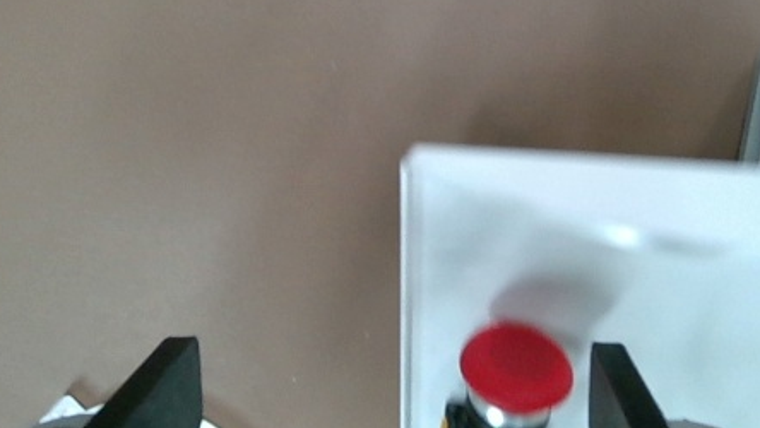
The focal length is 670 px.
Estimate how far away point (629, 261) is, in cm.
21.6
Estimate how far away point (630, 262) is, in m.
0.216
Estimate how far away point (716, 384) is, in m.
0.232
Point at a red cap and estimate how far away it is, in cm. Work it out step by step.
Position in the image: (514, 367)
Edge pixels: (479, 332), (552, 405)
Span in the image = √((552 − 479)² + (405 − 332)²) = 103 px
Actual span ≈ 3.3 cm
Depth = focal length × actual span / span in the image = 670 × 3.3 / 103 = 21.5 cm
